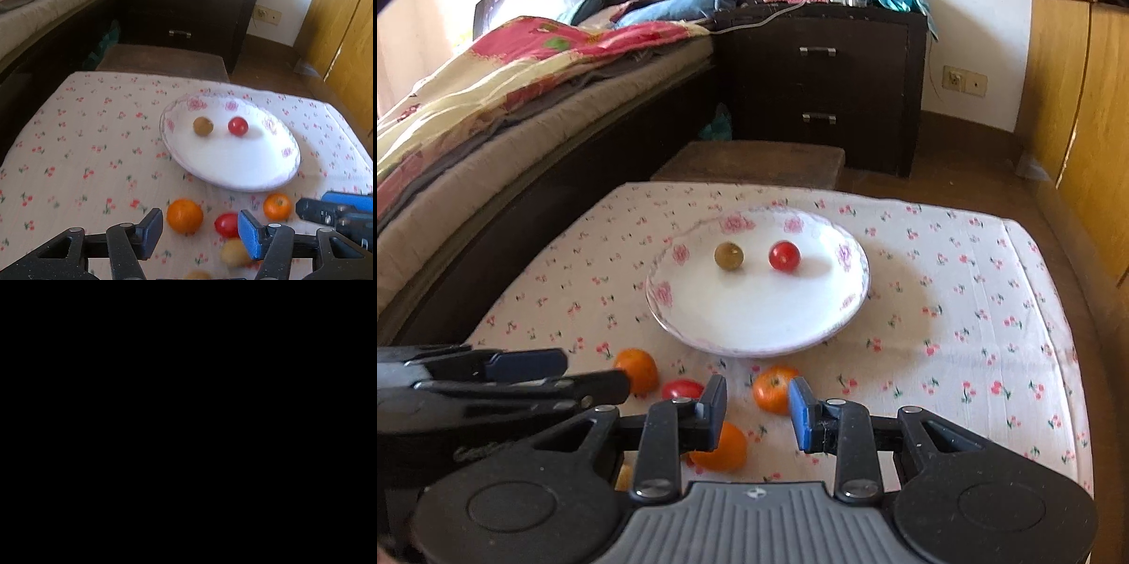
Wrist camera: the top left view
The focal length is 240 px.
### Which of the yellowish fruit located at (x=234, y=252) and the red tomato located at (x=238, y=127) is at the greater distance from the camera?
The red tomato.

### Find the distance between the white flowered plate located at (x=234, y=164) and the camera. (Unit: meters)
0.293 m.

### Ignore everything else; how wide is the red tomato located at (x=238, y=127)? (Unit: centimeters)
2.8 cm.

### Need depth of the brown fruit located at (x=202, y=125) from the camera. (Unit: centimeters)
31.1 cm.

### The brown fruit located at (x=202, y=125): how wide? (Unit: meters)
0.028 m.

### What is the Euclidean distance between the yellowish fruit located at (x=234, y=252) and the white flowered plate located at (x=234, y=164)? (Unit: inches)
4.9 in.

